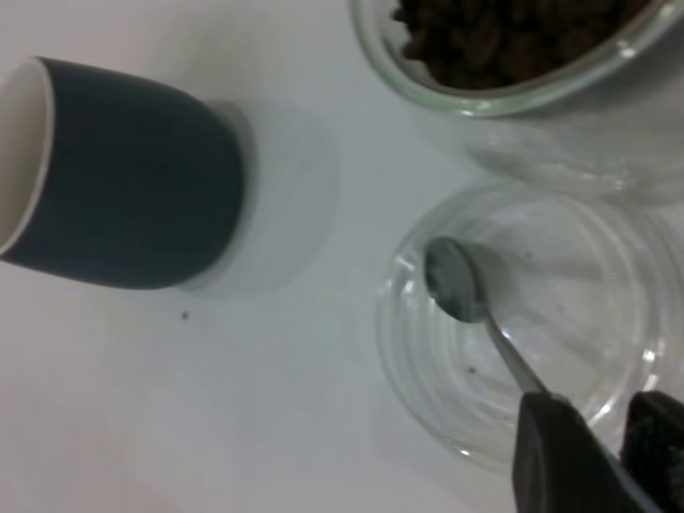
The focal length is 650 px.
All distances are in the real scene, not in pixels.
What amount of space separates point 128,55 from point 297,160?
171 millimetres

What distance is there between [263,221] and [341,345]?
2.84 inches

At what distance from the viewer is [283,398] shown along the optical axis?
26.6 centimetres

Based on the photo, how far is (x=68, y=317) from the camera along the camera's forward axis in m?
0.397

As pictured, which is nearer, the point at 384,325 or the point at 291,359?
the point at 384,325

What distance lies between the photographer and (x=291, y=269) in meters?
0.272

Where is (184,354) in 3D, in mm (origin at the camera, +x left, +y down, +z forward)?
(73, 44, 315)

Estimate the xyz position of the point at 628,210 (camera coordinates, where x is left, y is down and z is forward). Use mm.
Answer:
(-82, -15, 183)

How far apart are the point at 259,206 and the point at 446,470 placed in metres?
0.140

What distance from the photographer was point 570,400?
0.615 feet

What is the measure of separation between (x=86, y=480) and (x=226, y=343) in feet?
0.455

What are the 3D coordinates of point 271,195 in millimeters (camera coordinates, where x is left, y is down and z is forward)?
(28, -30, 286)

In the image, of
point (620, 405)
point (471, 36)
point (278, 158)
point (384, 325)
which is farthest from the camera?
point (278, 158)

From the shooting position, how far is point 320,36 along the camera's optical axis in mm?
276

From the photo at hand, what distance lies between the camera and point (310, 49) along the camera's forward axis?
27.9 cm

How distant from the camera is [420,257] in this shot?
0.749 feet

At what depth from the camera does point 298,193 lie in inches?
10.79

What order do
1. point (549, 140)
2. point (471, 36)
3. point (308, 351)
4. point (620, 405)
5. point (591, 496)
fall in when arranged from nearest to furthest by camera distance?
point (591, 496), point (471, 36), point (620, 405), point (549, 140), point (308, 351)

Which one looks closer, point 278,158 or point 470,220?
point 470,220

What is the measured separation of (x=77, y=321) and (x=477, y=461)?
0.890ft

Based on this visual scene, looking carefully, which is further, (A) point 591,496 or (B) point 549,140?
(B) point 549,140

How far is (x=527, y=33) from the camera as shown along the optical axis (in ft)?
0.437

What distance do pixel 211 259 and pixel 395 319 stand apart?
0.106 metres
